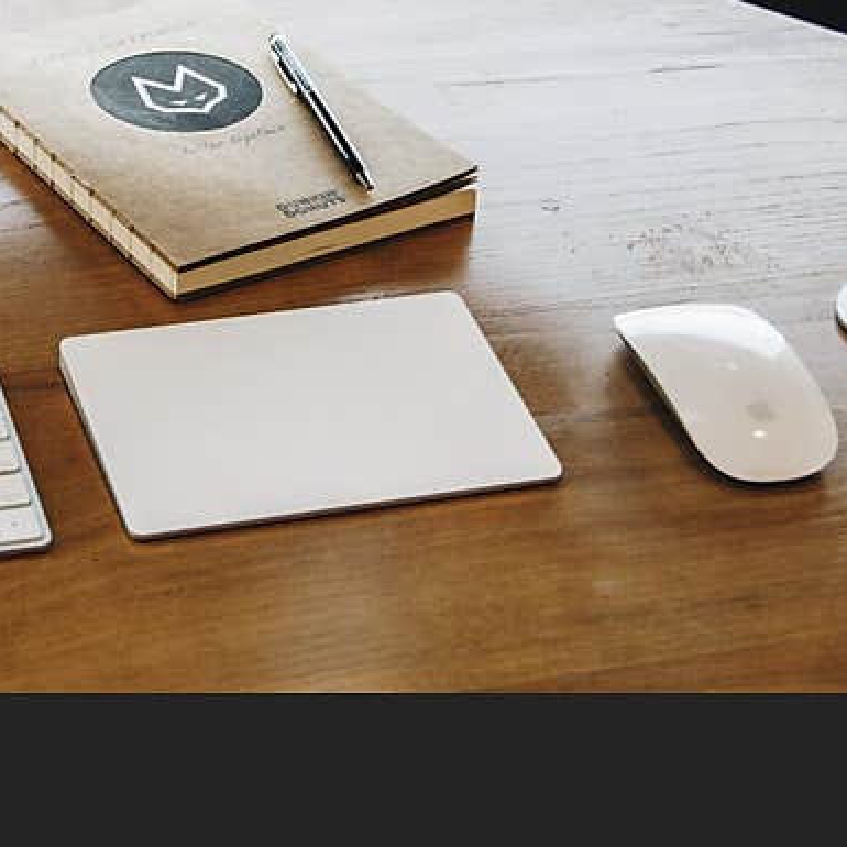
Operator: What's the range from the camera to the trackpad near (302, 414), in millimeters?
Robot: 1232 millimeters.
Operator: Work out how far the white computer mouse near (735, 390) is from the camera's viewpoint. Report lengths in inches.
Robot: 49 inches.
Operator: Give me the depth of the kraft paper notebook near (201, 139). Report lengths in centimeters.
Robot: 137 centimeters.
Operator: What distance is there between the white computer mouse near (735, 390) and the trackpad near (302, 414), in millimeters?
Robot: 157 millimeters.
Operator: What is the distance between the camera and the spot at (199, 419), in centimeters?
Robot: 123 centimeters.
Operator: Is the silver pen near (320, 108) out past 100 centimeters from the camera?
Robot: Yes.
